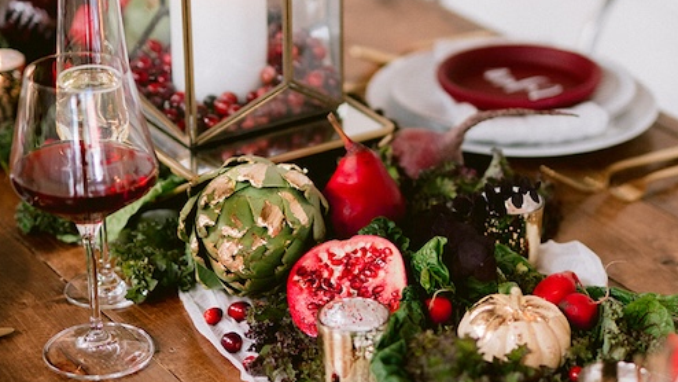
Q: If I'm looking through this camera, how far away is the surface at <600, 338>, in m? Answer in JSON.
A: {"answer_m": 1.378}
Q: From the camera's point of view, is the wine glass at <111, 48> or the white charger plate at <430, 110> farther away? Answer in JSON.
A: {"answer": "white charger plate"}
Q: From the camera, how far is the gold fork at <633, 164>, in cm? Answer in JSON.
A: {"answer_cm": 168.4}
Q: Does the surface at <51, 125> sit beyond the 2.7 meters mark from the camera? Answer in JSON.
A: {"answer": false}
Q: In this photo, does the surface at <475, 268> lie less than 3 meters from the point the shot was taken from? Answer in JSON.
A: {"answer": true}
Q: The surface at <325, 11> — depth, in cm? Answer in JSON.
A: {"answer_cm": 160.0}
